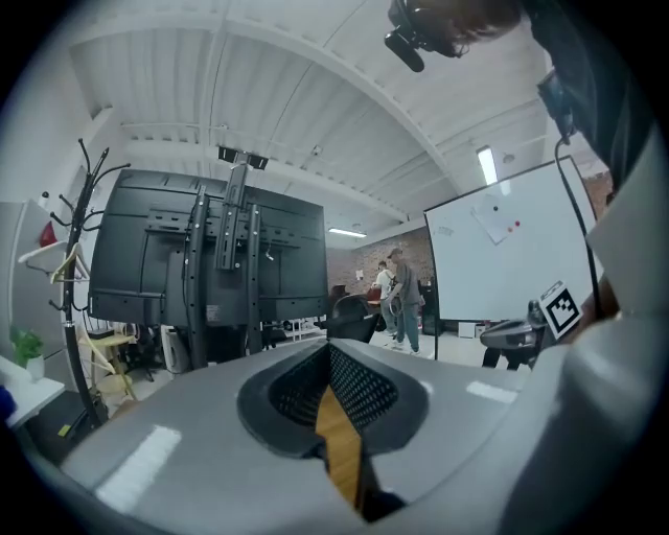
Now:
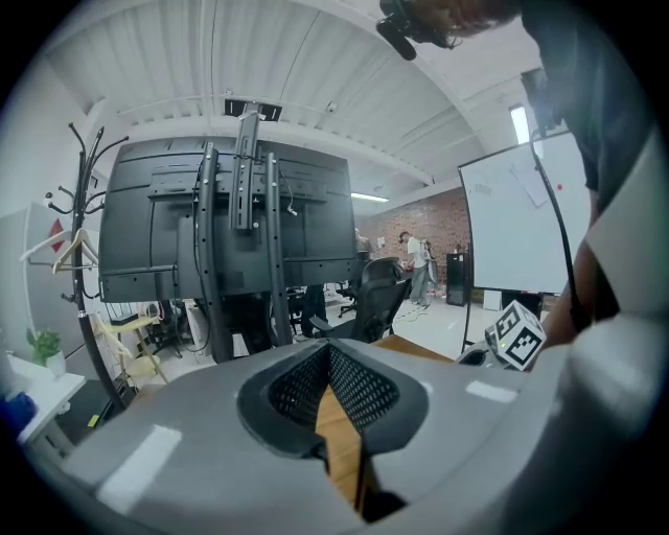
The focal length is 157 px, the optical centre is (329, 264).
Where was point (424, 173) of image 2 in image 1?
[400, 212]
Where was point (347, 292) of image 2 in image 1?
[324, 324]
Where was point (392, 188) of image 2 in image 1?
[370, 225]
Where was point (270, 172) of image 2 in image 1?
[252, 222]
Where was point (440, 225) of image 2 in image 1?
[414, 259]
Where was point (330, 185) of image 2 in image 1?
[306, 231]
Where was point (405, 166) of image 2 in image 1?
[381, 206]
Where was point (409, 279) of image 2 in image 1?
[377, 313]
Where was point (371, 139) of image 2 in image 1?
[351, 181]
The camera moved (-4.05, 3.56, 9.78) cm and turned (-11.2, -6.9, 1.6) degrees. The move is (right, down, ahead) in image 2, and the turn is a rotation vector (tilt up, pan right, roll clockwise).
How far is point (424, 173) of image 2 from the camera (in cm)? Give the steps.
In image 1: (400, 212)
Lens distortion: too large to triangulate
Depth by eye ~ 283.3 cm
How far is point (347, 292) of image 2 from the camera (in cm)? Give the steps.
In image 1: (324, 324)
Lens distortion: small
Without the rotation = (324, 324) rotated by (11.2, 6.9, -1.6) degrees = (344, 291)
Shift in x = 344 - 347 = -3 px, too small to triangulate
Depth by eye ~ 282.0 cm
